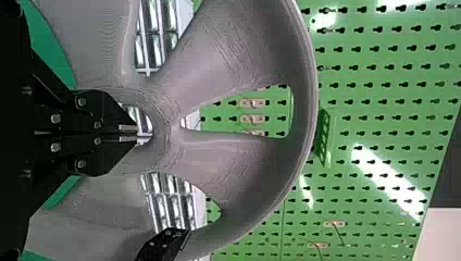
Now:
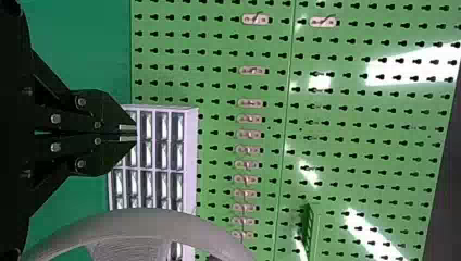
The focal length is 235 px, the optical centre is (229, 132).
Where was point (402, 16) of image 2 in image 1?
out of view
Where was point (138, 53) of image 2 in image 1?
out of view
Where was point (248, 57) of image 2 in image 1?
out of view
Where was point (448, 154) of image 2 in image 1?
out of view
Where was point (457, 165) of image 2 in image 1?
out of view
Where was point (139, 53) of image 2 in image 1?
out of view
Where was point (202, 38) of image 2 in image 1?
out of view
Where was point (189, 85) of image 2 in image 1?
out of view
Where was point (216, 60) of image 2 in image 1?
out of view
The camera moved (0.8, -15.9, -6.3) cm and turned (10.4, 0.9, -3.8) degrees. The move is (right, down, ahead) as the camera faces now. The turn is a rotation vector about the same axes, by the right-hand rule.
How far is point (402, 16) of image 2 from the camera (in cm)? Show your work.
In image 1: out of view, so can't triangulate
Depth by eye ≈ 67.3 cm
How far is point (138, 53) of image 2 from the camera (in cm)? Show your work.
In image 1: out of view, so can't triangulate
Depth by eye ≈ 73.4 cm
